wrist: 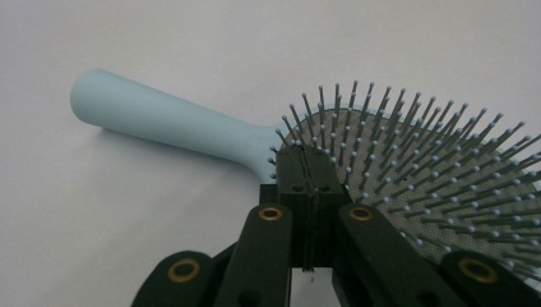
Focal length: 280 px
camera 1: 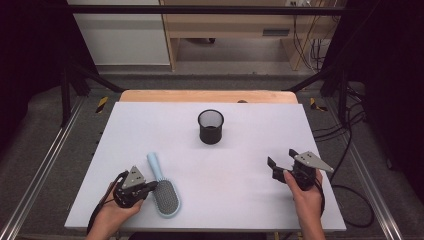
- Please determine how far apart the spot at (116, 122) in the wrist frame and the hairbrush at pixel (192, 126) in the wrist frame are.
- My estimate is 1.6 inches.
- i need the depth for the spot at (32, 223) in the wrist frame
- 5.3 inches from the camera.
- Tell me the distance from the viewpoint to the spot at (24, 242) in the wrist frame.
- Around 5.1 inches.
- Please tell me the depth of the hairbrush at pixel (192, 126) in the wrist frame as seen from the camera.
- The hairbrush at pixel (192, 126) in the wrist frame sits about 5.4 inches away.
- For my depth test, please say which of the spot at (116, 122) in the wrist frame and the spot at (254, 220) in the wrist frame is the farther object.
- The farther one is the spot at (116, 122) in the wrist frame.
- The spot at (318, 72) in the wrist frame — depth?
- I'd estimate 6.8 inches.
